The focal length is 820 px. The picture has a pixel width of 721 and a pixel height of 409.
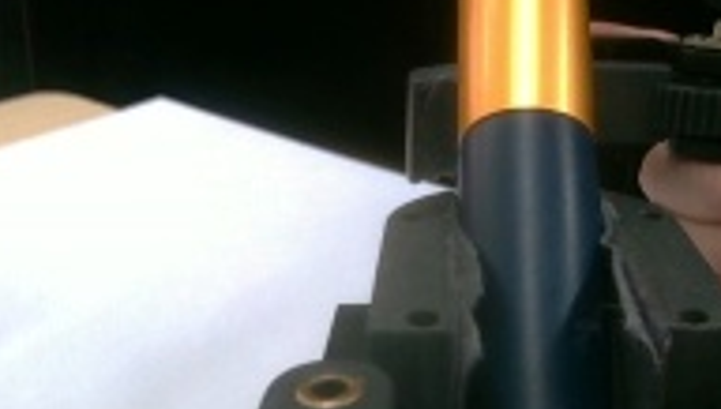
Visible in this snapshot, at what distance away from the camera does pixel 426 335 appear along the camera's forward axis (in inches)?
2.72

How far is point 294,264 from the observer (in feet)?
1.471

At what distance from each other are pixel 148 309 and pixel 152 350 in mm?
33

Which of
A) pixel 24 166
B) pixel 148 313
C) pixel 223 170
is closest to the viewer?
pixel 148 313

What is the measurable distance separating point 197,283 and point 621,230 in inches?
13.67

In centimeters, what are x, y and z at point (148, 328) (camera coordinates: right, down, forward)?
(-9.2, 5.5, 37.0)

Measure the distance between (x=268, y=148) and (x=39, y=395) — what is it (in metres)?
0.314

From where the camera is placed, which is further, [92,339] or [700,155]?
[92,339]

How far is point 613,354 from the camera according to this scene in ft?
0.252

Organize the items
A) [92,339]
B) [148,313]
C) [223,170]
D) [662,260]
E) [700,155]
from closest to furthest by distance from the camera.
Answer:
[662,260] → [700,155] → [92,339] → [148,313] → [223,170]

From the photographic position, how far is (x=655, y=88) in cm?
19.9

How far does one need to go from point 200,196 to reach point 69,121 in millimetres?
184

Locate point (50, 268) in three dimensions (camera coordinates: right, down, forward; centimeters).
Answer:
(-14.5, 3.0, 40.3)

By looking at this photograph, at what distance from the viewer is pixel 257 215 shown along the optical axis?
496mm

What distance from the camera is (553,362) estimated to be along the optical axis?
0.076 meters

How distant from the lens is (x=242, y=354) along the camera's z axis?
363mm

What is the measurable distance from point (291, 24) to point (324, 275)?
0.790 meters

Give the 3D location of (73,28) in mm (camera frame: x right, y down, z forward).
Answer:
(-465, -289, 1393)

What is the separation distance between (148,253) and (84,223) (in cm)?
4.4

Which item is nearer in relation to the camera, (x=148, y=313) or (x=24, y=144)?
(x=148, y=313)

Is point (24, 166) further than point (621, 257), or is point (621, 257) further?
point (24, 166)

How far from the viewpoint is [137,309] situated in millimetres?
383

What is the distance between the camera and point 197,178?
532mm
